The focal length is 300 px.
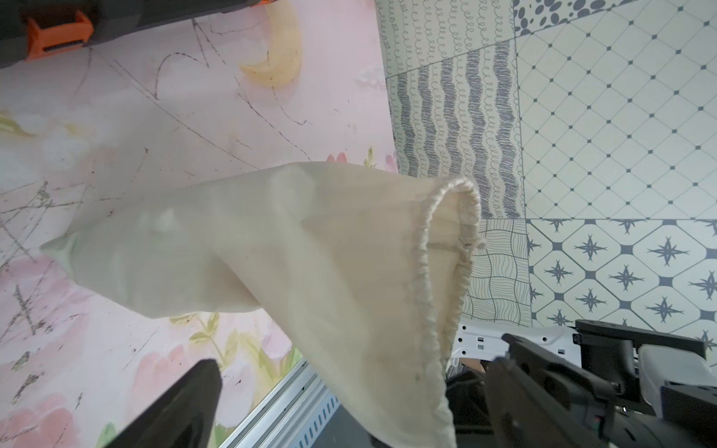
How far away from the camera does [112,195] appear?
0.26 meters

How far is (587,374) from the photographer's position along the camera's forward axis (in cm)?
15.3

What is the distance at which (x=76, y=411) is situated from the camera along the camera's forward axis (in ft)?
0.80

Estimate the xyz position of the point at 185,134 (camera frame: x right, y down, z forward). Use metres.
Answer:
(-0.184, -0.090, 0.308)

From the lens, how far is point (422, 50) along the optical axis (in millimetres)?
680

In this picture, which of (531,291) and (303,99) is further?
(531,291)

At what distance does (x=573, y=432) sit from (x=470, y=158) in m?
0.70

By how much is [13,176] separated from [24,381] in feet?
0.46

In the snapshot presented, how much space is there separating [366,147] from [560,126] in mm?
386

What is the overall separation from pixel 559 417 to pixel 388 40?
79.6cm

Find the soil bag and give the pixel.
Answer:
[301,261]

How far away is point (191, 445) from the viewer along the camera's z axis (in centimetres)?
8.5

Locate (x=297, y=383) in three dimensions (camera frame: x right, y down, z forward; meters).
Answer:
(-0.091, 0.221, 0.454)

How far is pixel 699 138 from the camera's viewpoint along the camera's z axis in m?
0.49

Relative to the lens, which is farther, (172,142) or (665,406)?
(172,142)

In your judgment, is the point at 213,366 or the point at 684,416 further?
the point at 684,416

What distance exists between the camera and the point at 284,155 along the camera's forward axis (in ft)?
1.38

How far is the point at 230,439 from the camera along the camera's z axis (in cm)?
36.2
